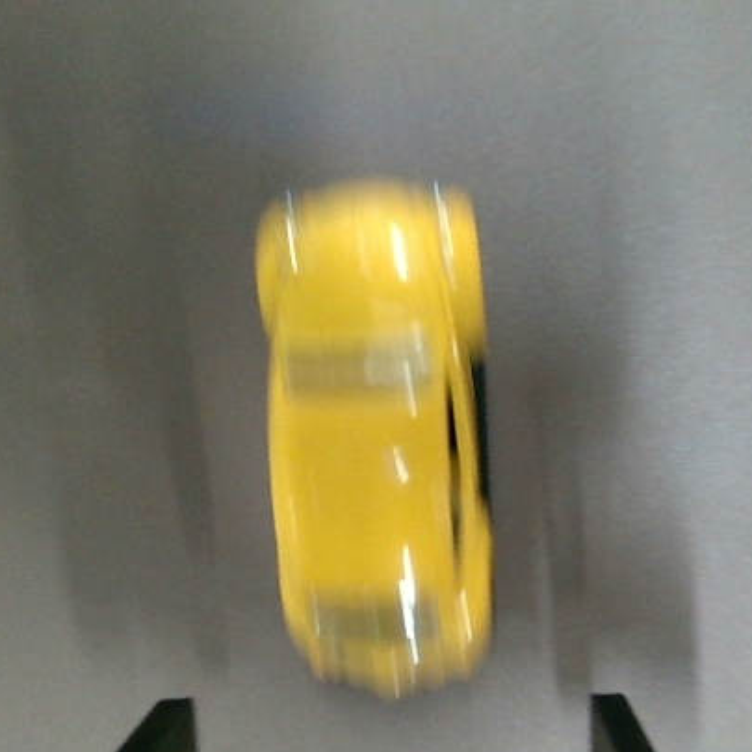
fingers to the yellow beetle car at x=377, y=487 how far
Approx. 6.3 cm.

